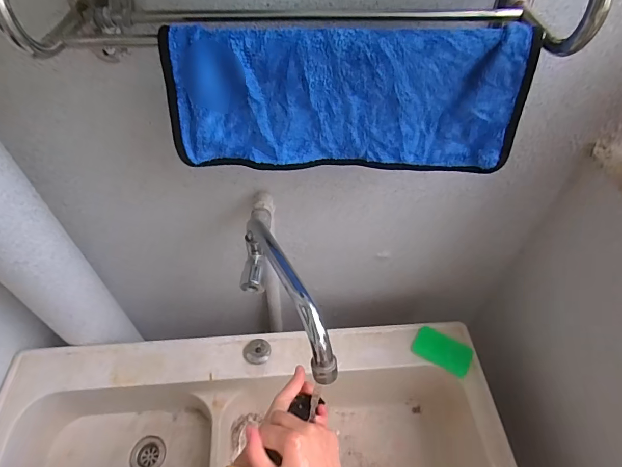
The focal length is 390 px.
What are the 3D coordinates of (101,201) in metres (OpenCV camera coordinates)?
(-0.342, -0.052, 0.640)

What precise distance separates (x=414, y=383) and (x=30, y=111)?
83.9 centimetres

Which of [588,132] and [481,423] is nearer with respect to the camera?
[588,132]

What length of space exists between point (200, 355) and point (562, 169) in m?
0.684

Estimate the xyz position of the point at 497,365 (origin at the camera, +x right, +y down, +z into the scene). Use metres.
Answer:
(0.383, 0.271, 0.804)

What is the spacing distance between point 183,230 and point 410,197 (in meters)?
0.399

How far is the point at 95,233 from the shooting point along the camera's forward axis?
0.696 metres

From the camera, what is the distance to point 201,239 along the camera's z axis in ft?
2.328

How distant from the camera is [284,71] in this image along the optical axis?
1.225 feet

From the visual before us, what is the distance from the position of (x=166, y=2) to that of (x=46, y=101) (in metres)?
0.216

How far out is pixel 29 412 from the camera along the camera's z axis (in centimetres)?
66.0

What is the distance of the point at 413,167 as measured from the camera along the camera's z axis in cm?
45.9

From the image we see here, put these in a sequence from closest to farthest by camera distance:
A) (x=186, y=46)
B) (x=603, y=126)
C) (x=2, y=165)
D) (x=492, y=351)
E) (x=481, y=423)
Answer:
1. (x=186, y=46)
2. (x=2, y=165)
3. (x=603, y=126)
4. (x=481, y=423)
5. (x=492, y=351)

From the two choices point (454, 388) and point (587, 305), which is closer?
point (587, 305)

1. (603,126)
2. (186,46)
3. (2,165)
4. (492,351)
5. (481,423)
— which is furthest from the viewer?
(492,351)

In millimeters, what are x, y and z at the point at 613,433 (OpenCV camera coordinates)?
(409, 269, 528)

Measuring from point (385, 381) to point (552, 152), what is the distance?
56.2 cm

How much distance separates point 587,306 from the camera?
57.8 cm

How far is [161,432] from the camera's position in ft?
2.448

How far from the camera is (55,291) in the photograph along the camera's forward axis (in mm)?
598

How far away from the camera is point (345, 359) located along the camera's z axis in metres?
0.730

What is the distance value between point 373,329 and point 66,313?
21.21 inches

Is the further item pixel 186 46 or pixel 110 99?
pixel 110 99
